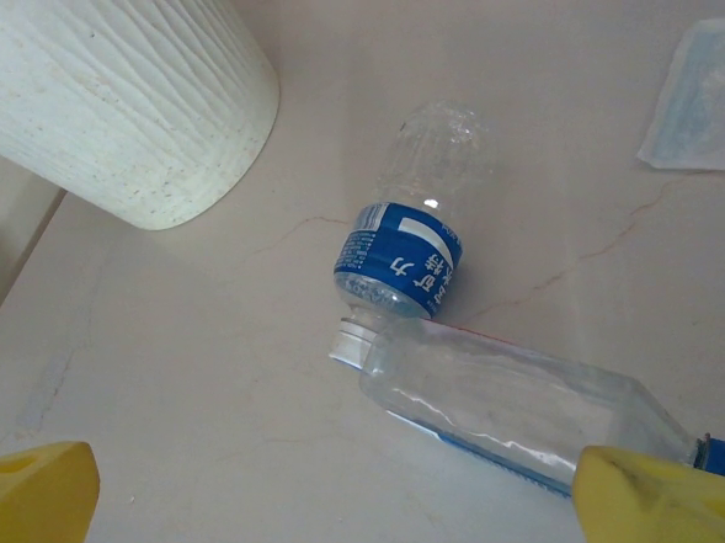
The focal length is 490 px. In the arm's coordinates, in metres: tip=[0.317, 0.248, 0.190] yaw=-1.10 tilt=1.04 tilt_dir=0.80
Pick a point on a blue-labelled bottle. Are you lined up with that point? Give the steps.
Blue-labelled bottle: at (405, 246)
Spot straight below the gripper: (509, 517)
Error right in the picture: about -0.021 m
Error up in the picture: about 0.125 m
Picture right, in the arm's axes = (cos(yaw), sin(yaw)) = (cos(-1.10), sin(-1.10)) = (0.454, -0.891)
Picture up, in the arm's axes = (-sin(yaw), cos(yaw)) = (0.891, 0.454)
Move = error right * picture right + error up * picture up = -0.021 * (0.454, -0.891) + 0.125 * (0.891, 0.454) = (0.102, 0.075) m
Goal = tip + move = (0.317, 0.248) + (0.102, 0.075) = (0.419, 0.323) m
Distance to move = sqrt(0.102^2 + 0.075^2) = 0.127 m
Lined up (within 0.02 m)? 0.127 >= 0.02, so no
